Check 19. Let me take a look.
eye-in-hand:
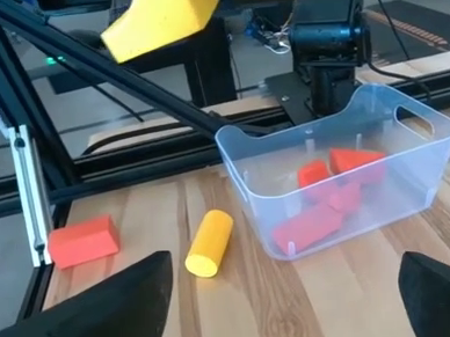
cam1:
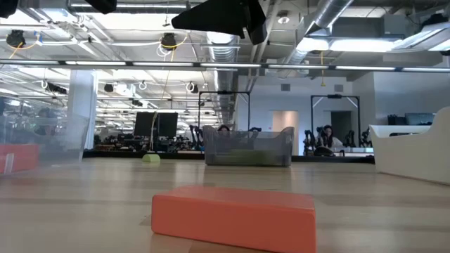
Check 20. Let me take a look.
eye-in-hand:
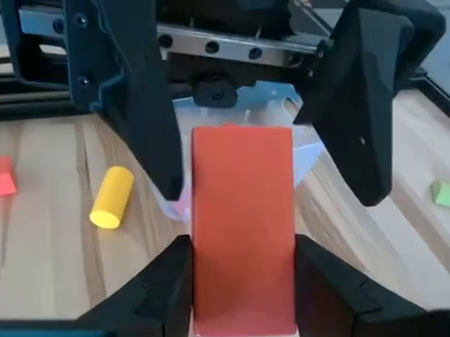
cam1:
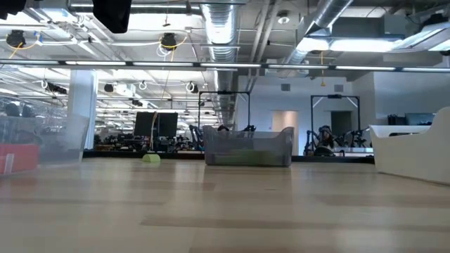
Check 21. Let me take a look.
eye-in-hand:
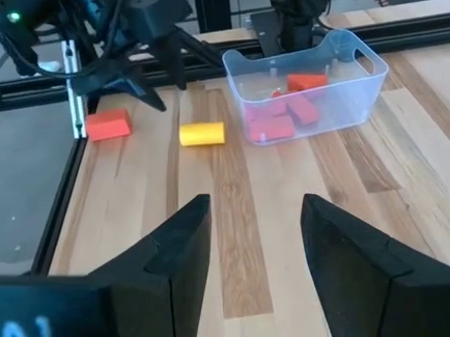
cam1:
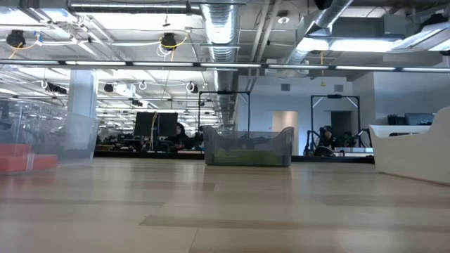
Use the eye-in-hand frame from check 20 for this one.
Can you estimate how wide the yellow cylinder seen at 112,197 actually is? 3.1 cm
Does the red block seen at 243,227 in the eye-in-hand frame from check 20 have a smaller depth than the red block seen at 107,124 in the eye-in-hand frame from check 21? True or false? true
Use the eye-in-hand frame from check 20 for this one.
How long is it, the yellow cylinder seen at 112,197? 7.0 cm
